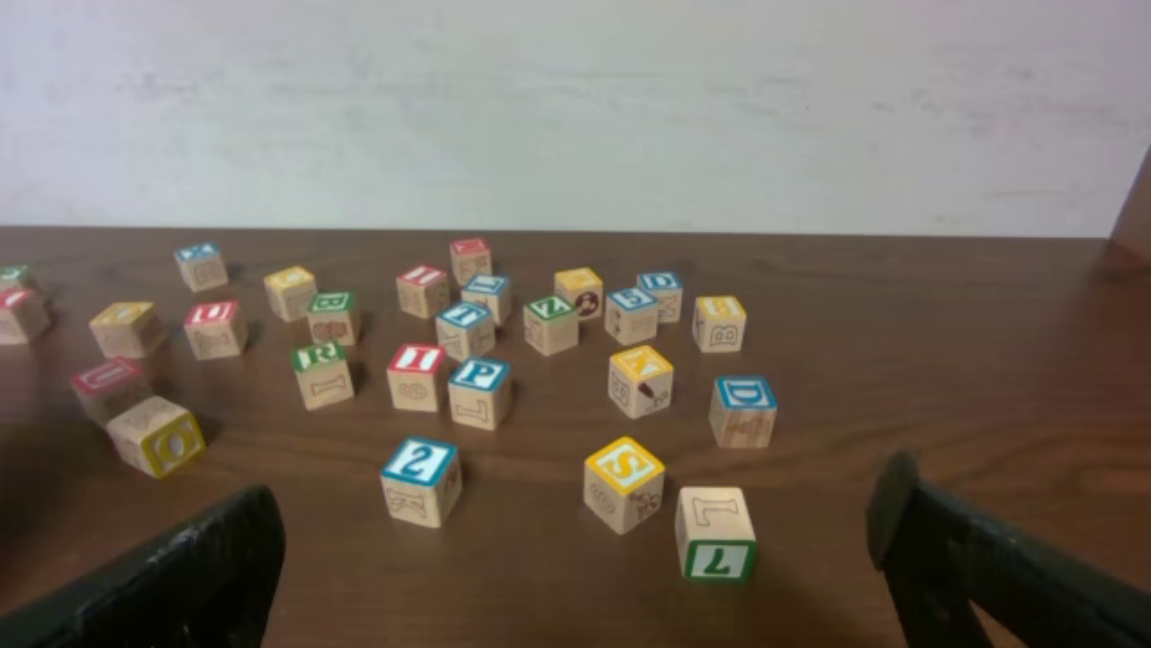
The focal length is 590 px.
**Question:** Does the red-lettered cube located at column 418, row 369 need to move down or up in the image so that it reaches the yellow-faced cube located at column 621, row 468?
**Answer:** down

**Question:** Which is it in the photo: is the yellow-faced cube located at column 621, row 468 to the left or to the right of the red-lettered cube located at column 418, row 369?
**Answer:** right

**Question:** What camera-frame translation would place the green-faced cube located at column 713, row 521 exactly where the red-lettered cube located at column 418, row 369 is (left/right, up/down, forward/back)? Use millimeters. Use signs: + is right and up and forward.
**Answer:** [-155, 59, 93]

**Question:** Please say whether the yellow-faced cube located at column 621, row 468 is narrow enough for gripper fingers that open to 82 millimetres. Reply YES or NO.
**Answer:** YES

**Question:** Is the red-lettered cube located at column 418, row 369 less wide than 20 millimetres? Reply YES or NO.
**Answer:** NO

